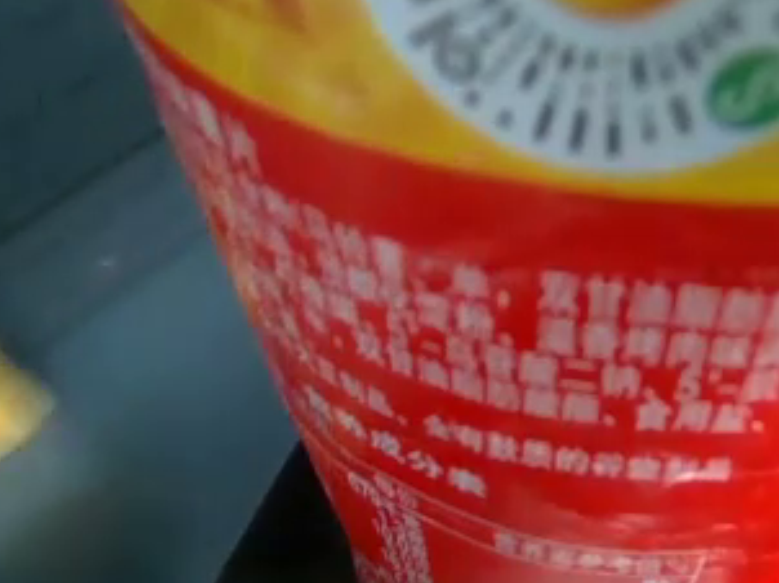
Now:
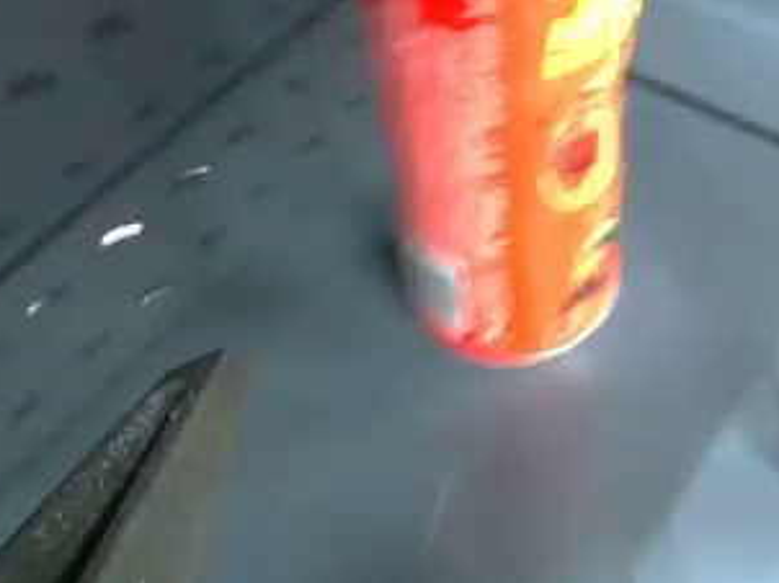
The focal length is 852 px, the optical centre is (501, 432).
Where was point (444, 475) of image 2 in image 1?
hidden
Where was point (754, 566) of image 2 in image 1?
hidden
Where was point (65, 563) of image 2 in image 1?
on the gripper
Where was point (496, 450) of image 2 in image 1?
hidden
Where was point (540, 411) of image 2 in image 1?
hidden
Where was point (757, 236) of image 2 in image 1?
hidden
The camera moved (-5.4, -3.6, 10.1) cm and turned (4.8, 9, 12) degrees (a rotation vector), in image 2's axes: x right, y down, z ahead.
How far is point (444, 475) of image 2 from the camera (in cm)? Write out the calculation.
In image 1: hidden, so can't triangulate
Depth by eye ≈ 22.8 cm
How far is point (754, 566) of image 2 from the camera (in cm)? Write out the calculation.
In image 1: hidden, so can't triangulate
Depth by eye ≈ 21.6 cm
